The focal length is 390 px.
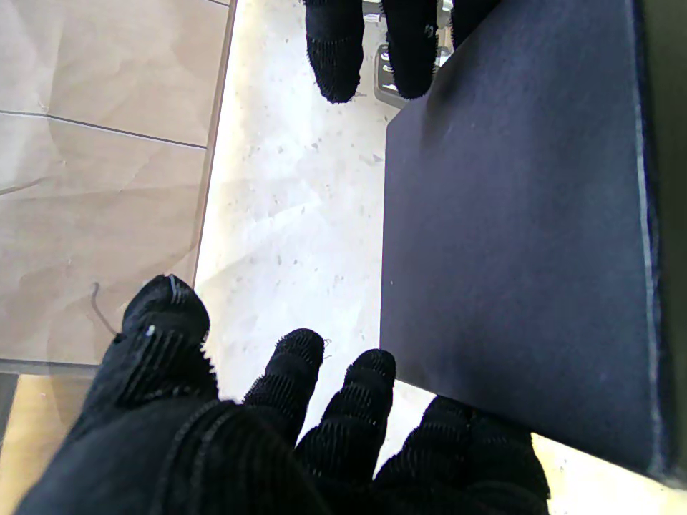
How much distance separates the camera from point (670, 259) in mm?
84

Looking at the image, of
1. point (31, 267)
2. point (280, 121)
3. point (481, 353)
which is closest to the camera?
point (481, 353)

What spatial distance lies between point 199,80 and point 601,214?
1.530 feet

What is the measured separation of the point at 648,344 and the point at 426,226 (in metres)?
0.083

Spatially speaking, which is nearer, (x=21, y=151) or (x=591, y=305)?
(x=591, y=305)

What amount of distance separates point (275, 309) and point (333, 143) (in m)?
0.215

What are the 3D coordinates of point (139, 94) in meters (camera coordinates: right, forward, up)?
(-0.228, 0.414, 0.183)

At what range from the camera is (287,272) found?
0.402 m

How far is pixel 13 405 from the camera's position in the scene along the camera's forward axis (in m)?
0.284

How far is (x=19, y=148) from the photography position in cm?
34.8

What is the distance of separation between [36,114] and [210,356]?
11.99 inches

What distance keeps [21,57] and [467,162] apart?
485 mm

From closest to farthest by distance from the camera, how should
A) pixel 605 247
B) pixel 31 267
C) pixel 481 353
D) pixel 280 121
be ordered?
pixel 605 247 < pixel 481 353 < pixel 31 267 < pixel 280 121

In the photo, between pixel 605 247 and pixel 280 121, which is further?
pixel 280 121

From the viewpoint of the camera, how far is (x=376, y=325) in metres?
0.423

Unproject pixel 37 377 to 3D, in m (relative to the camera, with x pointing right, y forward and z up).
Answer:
(-0.257, 0.298, -0.101)

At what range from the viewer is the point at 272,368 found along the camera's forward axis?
0.432 ft

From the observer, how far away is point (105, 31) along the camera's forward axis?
422mm

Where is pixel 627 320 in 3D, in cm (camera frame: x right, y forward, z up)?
(5.8, 8.7, -1.3)

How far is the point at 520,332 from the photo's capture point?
11.1 centimetres

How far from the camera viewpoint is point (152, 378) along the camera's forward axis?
6.0 cm

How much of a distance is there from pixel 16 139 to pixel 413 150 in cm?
40.1

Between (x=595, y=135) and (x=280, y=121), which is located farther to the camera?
(x=280, y=121)
